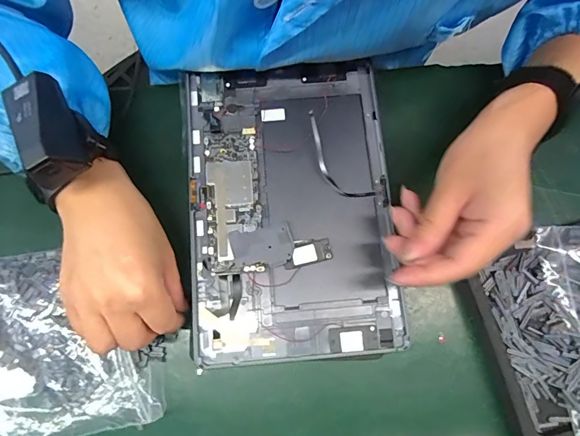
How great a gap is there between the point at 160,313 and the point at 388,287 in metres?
0.176

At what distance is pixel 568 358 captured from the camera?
1.026 feet

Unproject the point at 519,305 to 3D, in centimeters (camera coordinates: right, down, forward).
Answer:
(18.7, 7.2, 32.4)

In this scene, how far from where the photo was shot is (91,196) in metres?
0.265

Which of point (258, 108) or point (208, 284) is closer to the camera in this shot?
point (208, 284)

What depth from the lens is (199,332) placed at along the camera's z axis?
307 mm

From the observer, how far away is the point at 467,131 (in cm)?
26.8

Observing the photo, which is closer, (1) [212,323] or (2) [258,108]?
(1) [212,323]

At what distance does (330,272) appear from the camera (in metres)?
0.323

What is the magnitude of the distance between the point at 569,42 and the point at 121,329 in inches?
15.30

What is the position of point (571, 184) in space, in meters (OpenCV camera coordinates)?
(0.257, -0.031, 0.362)

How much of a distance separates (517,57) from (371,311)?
0.251 meters

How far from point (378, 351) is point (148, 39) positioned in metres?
0.334

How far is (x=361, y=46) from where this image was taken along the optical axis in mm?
304

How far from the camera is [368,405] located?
1.041 ft

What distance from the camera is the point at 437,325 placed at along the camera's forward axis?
0.331m

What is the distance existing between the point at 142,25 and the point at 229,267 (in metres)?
0.232

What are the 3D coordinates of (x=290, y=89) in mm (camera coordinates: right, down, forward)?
(0, -115, 354)

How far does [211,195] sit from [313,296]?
11.9 centimetres

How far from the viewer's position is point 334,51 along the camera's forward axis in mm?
307
